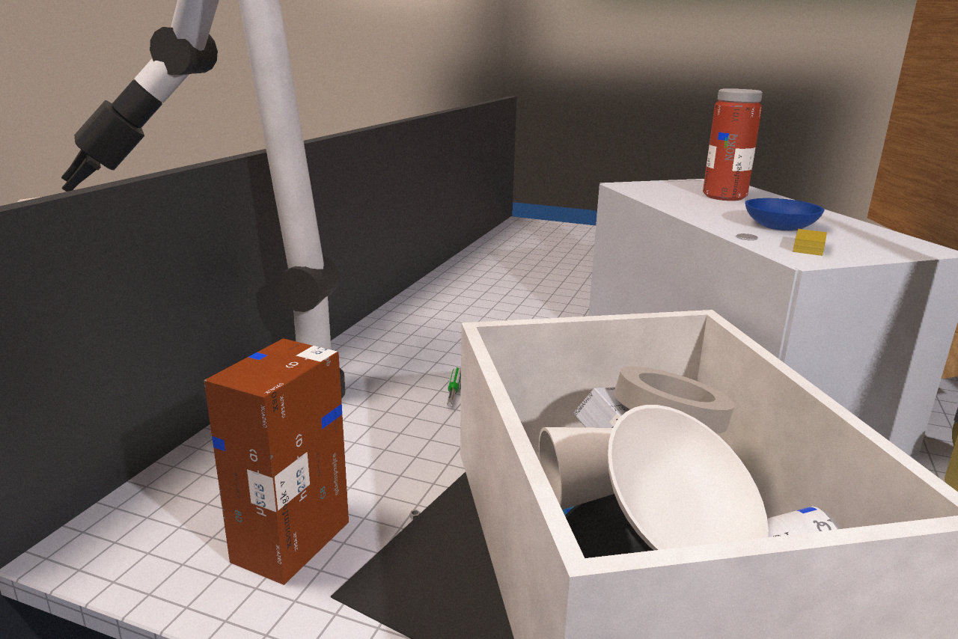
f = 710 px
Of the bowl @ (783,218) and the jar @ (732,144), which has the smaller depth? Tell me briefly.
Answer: It's the bowl.
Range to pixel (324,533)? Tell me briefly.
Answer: 68.4 centimetres from the camera.
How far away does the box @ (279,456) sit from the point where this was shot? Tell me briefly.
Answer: Close to 59.8 centimetres.
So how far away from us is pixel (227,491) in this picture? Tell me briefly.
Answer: Depth: 62.9 centimetres.
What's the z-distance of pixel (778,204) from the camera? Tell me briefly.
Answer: Close to 90.5 centimetres.
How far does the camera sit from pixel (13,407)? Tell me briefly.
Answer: Estimated at 63.9 centimetres.
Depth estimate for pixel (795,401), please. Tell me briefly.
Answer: Roughly 66.2 centimetres.
